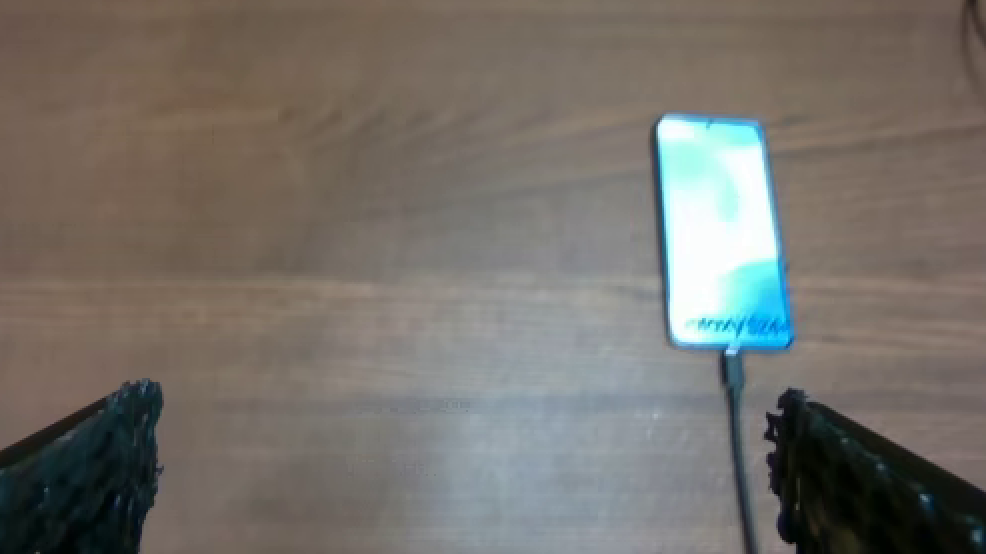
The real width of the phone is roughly 8 cm.
